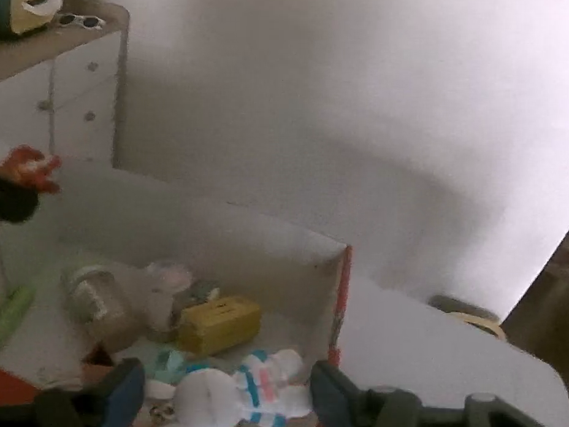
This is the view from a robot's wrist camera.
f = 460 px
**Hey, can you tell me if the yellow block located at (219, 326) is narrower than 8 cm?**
yes

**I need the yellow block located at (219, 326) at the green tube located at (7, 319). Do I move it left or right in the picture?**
left

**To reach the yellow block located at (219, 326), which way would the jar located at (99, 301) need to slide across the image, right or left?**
right

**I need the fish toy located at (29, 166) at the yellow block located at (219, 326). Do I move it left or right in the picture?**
right

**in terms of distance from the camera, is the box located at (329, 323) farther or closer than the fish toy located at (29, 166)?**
farther

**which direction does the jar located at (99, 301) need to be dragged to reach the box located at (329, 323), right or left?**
right

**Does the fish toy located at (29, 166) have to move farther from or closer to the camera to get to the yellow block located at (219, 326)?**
farther

